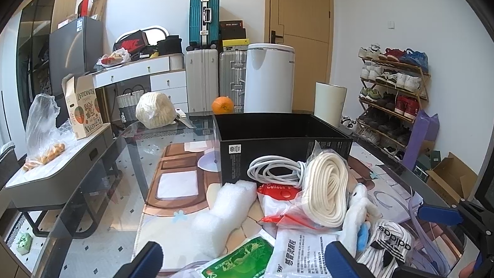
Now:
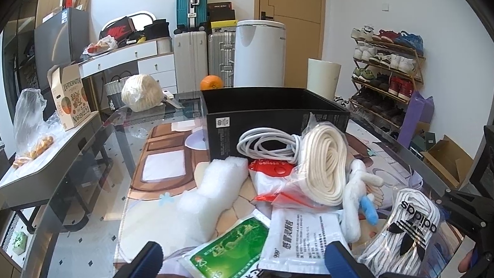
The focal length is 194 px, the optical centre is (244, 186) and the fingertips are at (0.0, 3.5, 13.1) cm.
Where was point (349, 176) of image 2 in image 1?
[349, 200]
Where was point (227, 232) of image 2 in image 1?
[236, 249]
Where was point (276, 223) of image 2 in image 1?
[280, 242]
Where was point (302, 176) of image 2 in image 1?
[305, 200]
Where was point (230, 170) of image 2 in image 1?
[240, 194]
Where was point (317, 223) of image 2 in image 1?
[318, 243]
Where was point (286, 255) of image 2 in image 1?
[288, 270]
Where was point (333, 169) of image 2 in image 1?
[334, 194]
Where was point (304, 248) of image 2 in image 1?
[305, 264]
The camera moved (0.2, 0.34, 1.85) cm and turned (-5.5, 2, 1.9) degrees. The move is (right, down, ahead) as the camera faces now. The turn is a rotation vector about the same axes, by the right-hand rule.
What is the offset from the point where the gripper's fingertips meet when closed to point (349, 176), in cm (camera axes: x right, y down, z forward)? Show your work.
Match in image 1: (349, 200)
Lens distortion: too large to triangulate
Depth: about 18.0 cm
Right of the camera: about 10.9 cm
Down from the camera: about -1.1 cm
Offset = (right, down, depth) - fingertips = (10.9, -1.1, 18.0) - (0.0, 3.5, 13.1) = (10.9, -4.6, 4.9) cm
Between the fingers? no
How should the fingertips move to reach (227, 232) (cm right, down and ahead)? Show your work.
Match in image 1: (236, 249)
Lens distortion: small
Without the rotation = (236, 249) rotated by (5.5, -2, -1.9) degrees = (231, 229)
Disparity in x = 231 - 227 = 4 px, too small to triangulate
Depth: about 15.6 cm
Right of the camera = (x - centre x) * depth / focal length = (227 - 244) * 15.6 / 194 = -1.4 cm
Down from the camera = (y - centre y) * depth / focal length = (232 - 186) * 15.6 / 194 = 3.7 cm
Offset = (right, down, depth) - fingertips = (-1.4, 3.7, 15.6) - (0.0, 3.5, 13.1) = (-1.4, 0.2, 2.5) cm
Between the fingers? no
